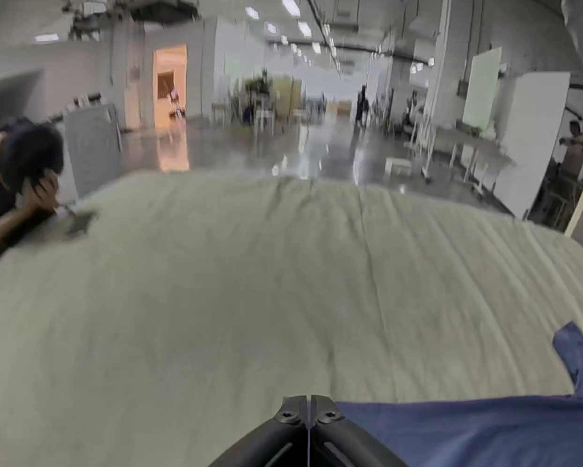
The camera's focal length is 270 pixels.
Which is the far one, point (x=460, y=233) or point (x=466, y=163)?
point (x=466, y=163)
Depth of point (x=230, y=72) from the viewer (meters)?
about 6.33 meters
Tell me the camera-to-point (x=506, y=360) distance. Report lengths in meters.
about 0.26 meters
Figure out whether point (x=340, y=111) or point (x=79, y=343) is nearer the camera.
point (x=79, y=343)
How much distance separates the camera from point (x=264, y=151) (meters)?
about 3.66 meters
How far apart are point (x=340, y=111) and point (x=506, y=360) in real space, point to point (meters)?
about 7.00 meters
